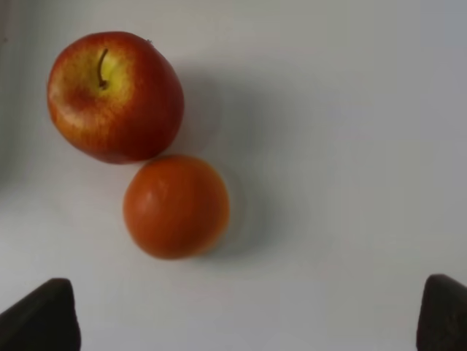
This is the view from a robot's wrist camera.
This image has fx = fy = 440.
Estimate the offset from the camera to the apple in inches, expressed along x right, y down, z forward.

(-2.6, -1.9, 9.7)

